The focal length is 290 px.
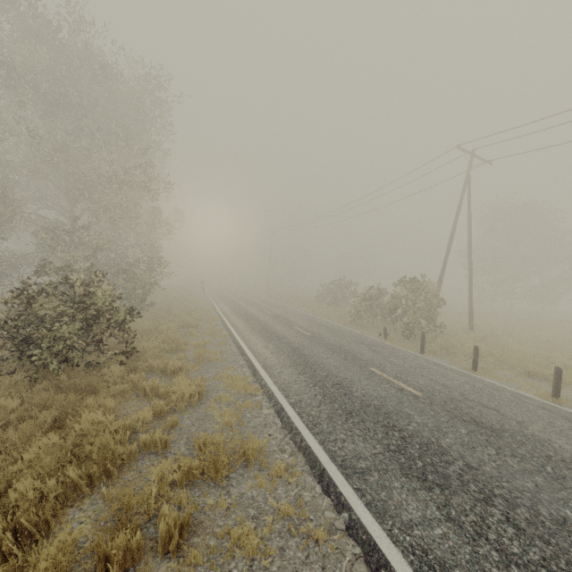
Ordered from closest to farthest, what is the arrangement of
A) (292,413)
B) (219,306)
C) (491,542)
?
(491,542) < (292,413) < (219,306)

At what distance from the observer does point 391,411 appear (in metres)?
6.56

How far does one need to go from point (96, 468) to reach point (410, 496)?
4.56m

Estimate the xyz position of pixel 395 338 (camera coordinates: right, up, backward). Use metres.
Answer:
(6.28, -3.00, -16.41)

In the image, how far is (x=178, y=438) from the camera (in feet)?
18.0

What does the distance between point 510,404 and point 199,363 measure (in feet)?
29.9

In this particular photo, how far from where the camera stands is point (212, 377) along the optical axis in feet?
28.6

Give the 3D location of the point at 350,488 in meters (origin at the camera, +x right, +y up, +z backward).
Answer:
(0.95, -2.98, -4.21)

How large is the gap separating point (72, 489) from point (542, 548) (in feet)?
19.9

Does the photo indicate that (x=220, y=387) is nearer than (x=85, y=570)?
No

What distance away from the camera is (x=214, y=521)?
12.2 feet

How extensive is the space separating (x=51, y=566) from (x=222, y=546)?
168cm

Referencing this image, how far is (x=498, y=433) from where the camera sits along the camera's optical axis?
580 cm

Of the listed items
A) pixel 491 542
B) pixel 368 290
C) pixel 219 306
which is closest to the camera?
pixel 491 542

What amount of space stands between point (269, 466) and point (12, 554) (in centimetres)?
321

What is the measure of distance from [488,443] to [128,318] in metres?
9.70

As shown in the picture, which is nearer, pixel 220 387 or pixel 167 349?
pixel 220 387

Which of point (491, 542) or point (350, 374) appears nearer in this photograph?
point (491, 542)

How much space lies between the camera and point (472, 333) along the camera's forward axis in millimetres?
17938

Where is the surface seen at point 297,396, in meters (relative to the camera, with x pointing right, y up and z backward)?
(0.28, -2.81, -7.28)

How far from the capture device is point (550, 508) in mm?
3916

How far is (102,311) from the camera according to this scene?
336 inches

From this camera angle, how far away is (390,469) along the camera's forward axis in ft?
15.1
